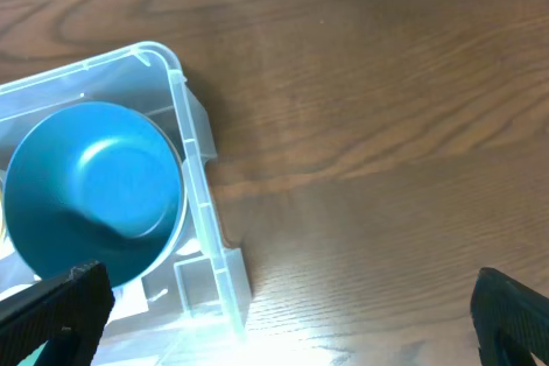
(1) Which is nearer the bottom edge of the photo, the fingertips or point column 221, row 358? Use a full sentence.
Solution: Point column 221, row 358 is closer to the bottom edge than the fingertips.
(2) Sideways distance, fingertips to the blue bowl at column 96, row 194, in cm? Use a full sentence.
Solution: Seen from the wrist camera, the blue bowl at column 96, row 194 is offset from the fingertips by 20.1 cm to the left.
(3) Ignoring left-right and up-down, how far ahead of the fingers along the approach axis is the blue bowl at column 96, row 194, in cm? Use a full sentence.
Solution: Looking down the gripper's axis, the fingertips are behind the blue bowl at column 96, row 194 by 27.0 cm.
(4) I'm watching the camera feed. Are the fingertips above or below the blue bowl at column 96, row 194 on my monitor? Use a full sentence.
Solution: The fingertips appear below the blue bowl at column 96, row 194 in the picture.
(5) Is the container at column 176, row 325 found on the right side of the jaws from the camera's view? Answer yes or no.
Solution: No.
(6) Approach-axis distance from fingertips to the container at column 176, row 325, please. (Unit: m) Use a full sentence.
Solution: The remaining forward travel before the fingers are even with the container at column 176, row 325 is 0.226 m.
